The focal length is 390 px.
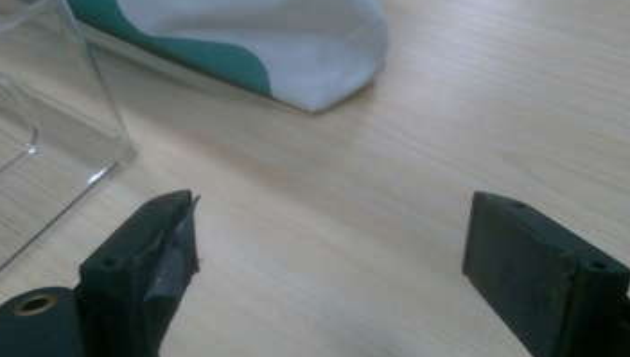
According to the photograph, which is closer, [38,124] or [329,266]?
[329,266]

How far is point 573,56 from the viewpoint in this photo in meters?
0.242

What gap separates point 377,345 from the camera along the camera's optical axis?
142mm

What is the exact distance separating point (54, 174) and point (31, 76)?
3.40 inches

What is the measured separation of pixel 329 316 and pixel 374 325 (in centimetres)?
1.7

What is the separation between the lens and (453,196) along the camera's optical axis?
0.178 m

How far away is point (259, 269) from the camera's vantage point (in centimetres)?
15.4

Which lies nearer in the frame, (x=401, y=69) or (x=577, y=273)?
(x=577, y=273)

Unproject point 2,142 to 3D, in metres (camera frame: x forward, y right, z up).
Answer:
(0.191, -0.161, 0.019)

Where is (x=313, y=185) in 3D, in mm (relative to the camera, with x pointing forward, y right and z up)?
(179, -1, -3)

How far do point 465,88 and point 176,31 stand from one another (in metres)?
0.158

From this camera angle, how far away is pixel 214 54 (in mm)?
207

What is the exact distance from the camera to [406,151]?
19.2cm

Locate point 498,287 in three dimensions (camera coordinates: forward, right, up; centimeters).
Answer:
(8.8, 4.1, -2.4)

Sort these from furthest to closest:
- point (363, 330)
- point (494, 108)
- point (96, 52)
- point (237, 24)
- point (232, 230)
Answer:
point (96, 52), point (494, 108), point (237, 24), point (232, 230), point (363, 330)

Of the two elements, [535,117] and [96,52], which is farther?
[96,52]

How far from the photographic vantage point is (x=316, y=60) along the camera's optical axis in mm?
205

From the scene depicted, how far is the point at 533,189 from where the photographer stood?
7.19 inches

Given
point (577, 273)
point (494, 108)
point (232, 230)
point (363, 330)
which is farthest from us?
point (494, 108)

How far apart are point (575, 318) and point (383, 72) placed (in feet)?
0.608

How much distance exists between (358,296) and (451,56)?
0.160 metres

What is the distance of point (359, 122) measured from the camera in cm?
20.3
